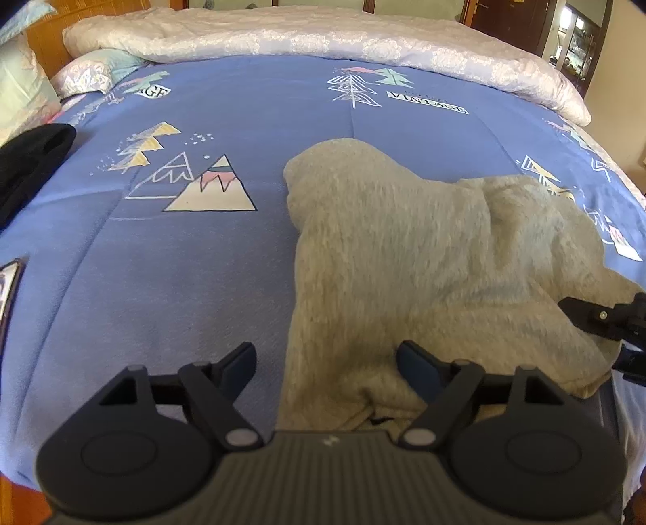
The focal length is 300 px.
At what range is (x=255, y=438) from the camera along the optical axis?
0.194 feet

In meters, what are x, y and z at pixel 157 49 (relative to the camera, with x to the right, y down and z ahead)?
(-0.519, -0.686, 0.591)

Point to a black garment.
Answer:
(28,161)

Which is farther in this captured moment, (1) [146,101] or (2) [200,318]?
(1) [146,101]

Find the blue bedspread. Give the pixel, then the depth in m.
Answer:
[181, 282], 0.200 m

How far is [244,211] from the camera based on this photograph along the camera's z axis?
25.3 cm

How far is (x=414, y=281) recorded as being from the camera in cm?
15.4

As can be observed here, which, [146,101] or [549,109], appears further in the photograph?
[549,109]

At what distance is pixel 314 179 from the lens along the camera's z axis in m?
0.175

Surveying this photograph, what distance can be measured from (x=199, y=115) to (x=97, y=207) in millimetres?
224

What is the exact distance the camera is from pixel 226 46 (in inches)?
24.19

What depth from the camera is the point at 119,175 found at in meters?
0.279

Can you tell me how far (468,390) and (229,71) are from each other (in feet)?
2.371

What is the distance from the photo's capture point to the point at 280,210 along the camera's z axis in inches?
10.13

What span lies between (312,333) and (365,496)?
0.086 m

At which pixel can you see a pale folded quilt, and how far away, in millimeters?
(323, 36), 617 millimeters

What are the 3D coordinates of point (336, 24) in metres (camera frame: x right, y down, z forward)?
(0.018, -0.821, 0.722)

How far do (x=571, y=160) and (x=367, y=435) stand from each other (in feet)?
2.319

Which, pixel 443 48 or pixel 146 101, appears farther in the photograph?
pixel 443 48

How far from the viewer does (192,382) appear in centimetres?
8.2
